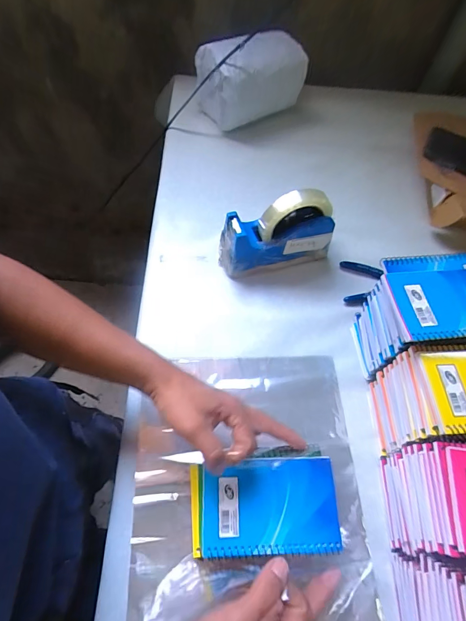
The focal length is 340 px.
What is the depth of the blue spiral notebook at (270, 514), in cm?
33.6
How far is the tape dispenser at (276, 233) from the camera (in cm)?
49.0
